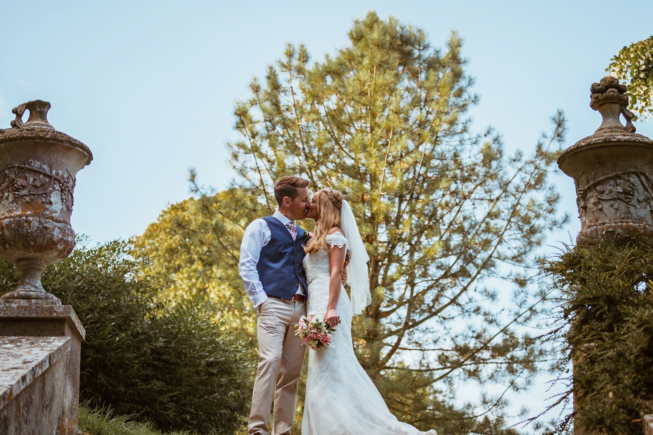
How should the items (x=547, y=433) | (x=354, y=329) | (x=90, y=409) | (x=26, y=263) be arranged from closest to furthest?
(x=547, y=433) → (x=26, y=263) → (x=90, y=409) → (x=354, y=329)

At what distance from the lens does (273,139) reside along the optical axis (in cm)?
1188

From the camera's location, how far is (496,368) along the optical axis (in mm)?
10706

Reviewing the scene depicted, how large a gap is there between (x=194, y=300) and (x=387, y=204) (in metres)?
2.98

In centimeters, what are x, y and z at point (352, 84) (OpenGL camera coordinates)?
(39, 198, -1140)

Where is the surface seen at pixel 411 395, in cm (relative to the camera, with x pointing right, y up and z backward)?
(117, -245, -1046)

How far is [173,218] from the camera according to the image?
71.8ft

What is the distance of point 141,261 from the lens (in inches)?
367

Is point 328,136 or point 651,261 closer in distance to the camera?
point 651,261

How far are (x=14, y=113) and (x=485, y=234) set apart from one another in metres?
7.79

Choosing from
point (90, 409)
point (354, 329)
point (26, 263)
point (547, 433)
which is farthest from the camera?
point (354, 329)

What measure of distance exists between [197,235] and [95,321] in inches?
159

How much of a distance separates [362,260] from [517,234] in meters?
5.91

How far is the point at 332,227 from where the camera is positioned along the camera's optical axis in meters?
5.95

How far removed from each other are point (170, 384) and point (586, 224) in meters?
5.06

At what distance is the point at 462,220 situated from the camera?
11.5 m

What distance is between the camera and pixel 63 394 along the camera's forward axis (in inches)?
187

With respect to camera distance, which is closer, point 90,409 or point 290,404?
point 290,404

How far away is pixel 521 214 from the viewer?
38.3 ft

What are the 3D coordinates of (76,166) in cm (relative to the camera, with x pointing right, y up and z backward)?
(-174, 36, -524)

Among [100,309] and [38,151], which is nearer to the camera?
[38,151]

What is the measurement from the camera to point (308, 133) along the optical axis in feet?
39.1

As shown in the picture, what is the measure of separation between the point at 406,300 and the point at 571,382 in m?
7.01
